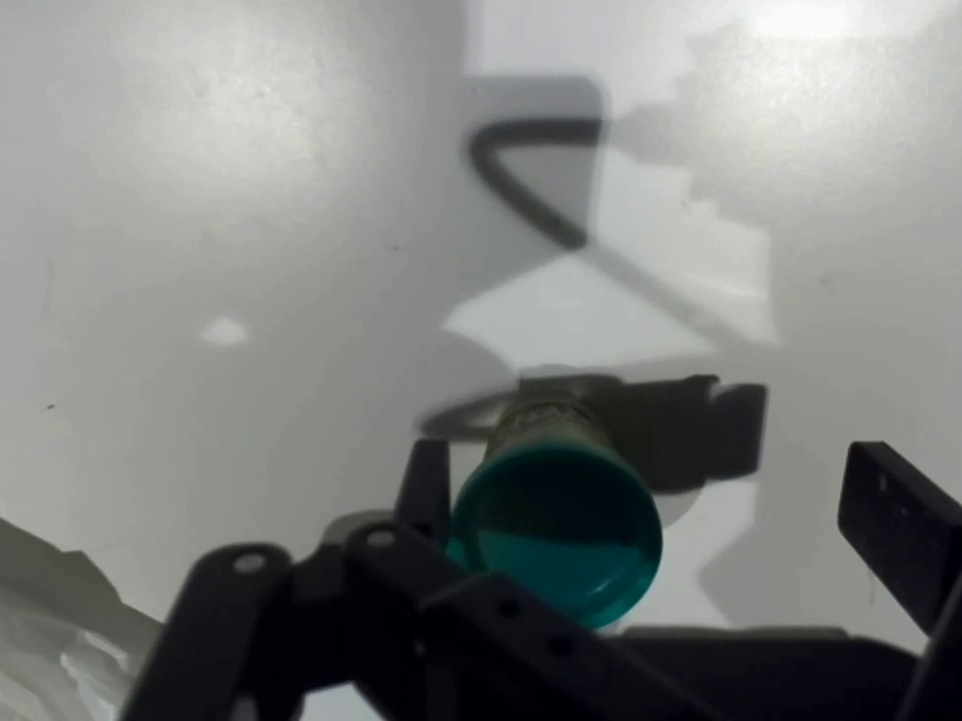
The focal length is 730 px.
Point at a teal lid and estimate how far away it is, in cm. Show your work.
Pixel: (553, 524)
Endpoints: (469, 477), (657, 567)
Span in the image = sqrt((657 - 469)**2 + (567 - 477)**2) = 208 px
Actual span ~ 5.0 cm
Depth = focal length * actual span / span in the image = 730 * 5.0 / 208 = 17.5 cm
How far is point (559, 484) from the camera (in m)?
0.174
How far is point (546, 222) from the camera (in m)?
0.205
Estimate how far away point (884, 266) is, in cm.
20.6
